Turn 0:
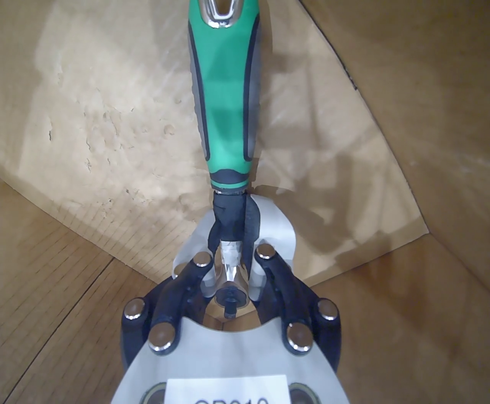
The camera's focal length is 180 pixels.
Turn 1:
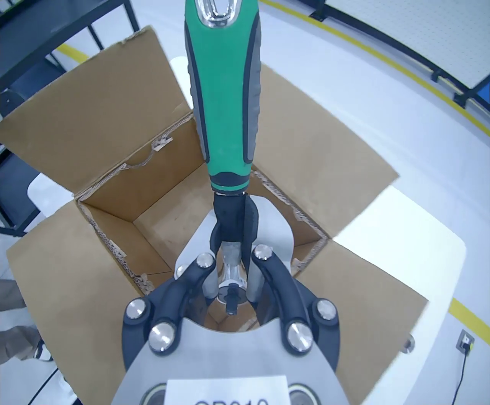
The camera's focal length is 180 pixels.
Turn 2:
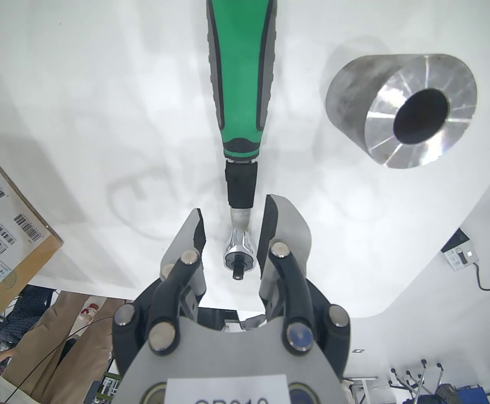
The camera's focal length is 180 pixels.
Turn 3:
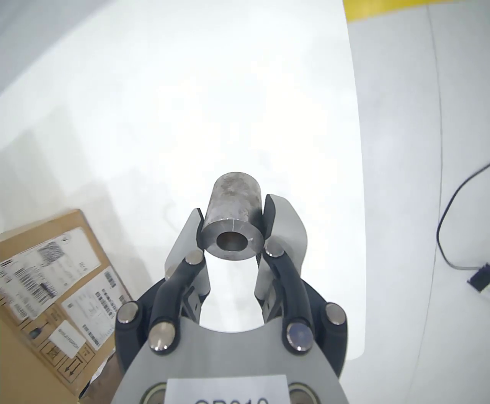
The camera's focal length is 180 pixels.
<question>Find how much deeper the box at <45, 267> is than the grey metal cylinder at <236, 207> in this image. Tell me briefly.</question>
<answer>The box at <45, 267> is farther by 12.9 cm.</answer>
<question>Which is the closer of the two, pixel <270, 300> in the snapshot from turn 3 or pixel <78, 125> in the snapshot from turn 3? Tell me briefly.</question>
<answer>Pretty sure it's pixel <270, 300> in the snapshot from turn 3.</answer>
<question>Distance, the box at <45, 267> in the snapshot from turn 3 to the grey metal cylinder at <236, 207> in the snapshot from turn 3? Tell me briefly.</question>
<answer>Close to 29.7 cm.</answer>
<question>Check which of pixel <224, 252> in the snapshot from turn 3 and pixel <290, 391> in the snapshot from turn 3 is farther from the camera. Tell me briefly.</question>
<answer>It would be pixel <224, 252> in the snapshot from turn 3.</answer>
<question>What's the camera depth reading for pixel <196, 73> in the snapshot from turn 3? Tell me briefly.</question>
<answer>19.8 cm.</answer>
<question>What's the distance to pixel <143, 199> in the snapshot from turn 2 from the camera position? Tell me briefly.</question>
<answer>Estimated at 16.2 cm.</answer>
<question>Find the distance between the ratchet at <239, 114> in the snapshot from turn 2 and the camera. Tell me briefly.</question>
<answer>Depth: 8.9 cm.</answer>
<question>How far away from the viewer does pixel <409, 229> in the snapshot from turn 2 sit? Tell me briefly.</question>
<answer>The camera is 14.8 cm from pixel <409, 229> in the snapshot from turn 2.</answer>
